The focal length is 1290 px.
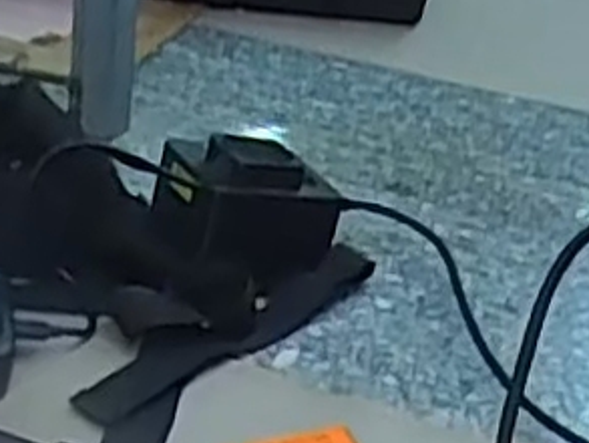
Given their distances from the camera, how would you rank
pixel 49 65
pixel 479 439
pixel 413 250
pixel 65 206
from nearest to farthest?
pixel 479 439 < pixel 65 206 < pixel 413 250 < pixel 49 65

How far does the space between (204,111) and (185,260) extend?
0.301 metres

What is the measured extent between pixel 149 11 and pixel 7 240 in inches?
19.22

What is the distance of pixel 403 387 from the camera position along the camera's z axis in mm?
595

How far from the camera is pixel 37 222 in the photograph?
2.034ft

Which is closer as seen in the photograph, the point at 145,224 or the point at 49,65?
the point at 145,224

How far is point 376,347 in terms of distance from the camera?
626 millimetres

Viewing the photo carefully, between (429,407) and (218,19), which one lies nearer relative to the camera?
(429,407)

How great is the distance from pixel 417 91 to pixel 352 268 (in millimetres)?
345

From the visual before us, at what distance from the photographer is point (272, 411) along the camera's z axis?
0.579 m

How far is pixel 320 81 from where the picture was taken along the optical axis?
984 millimetres

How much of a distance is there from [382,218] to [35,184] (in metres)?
0.211

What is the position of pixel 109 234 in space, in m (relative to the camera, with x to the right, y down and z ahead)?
(-0.088, 0.006, 0.617)

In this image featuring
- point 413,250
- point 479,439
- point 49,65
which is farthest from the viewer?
point 49,65

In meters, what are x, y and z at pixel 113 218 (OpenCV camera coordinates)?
(-0.088, -0.002, 0.630)

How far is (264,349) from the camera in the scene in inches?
23.92

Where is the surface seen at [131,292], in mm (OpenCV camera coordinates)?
(-76, 33, 610)

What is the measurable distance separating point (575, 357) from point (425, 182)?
22.1 centimetres

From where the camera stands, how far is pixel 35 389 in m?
0.557

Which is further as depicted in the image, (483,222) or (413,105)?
(413,105)

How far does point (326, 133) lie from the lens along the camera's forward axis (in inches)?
35.40

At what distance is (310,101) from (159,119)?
12.0 cm

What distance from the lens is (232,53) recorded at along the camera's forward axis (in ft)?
3.353
